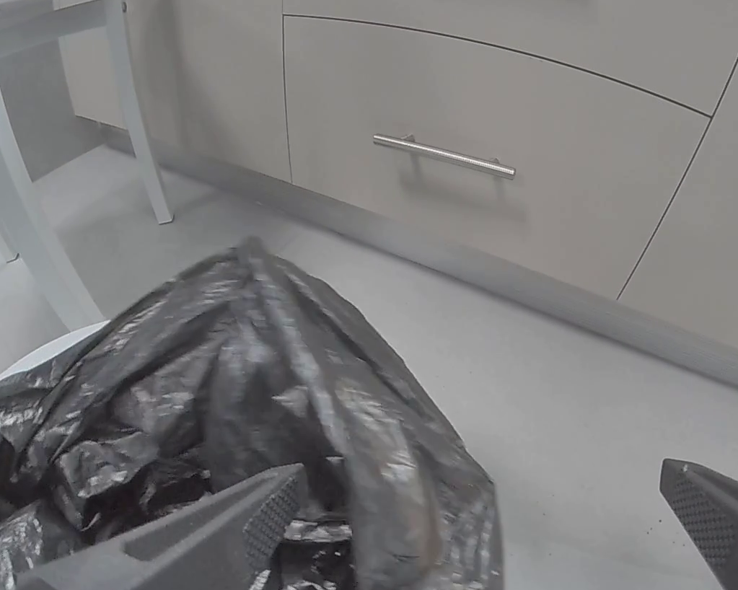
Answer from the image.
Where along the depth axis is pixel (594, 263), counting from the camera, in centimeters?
Estimated at 35.2 cm.
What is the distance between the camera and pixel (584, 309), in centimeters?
46.2 cm.
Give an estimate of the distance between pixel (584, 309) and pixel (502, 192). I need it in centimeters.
Somewhere around 22.8 cm.
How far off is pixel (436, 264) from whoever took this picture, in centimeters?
56.4 cm.
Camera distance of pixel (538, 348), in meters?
Around 0.462 m.
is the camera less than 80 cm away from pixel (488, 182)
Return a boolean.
True
